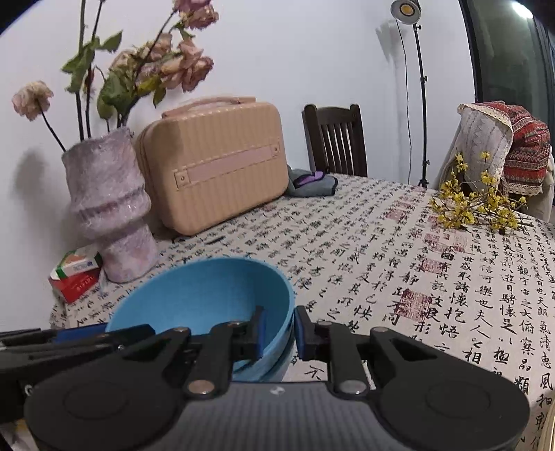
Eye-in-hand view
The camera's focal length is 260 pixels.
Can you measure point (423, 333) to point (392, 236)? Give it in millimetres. 219 millimetres
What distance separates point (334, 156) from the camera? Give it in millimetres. 1015 millimetres
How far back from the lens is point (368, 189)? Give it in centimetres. 63.4 centimetres
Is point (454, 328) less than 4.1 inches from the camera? no
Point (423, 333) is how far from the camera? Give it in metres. 0.233 metres
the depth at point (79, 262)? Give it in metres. 0.362 metres
